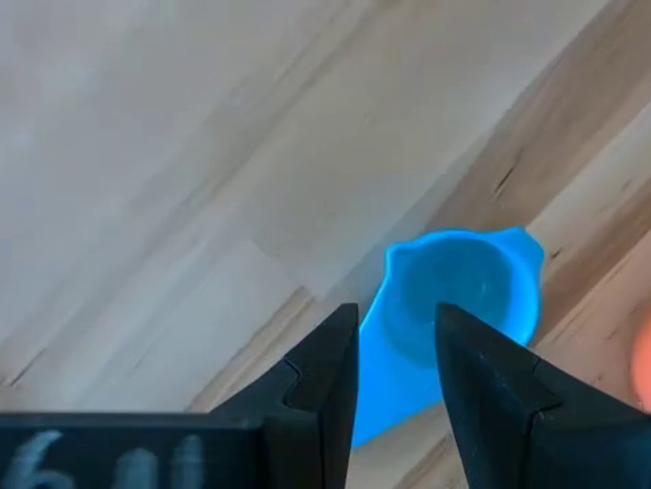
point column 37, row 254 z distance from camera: 19.5 centimetres.
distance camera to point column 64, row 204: 19.2 centimetres.
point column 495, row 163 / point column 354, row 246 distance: 7.2 centimetres.
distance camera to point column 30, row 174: 19.1 centimetres.
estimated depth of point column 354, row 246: 19.3 centimetres.
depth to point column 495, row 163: 18.7 centimetres.
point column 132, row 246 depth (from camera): 19.5 centimetres.
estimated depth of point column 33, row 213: 19.3 centimetres.
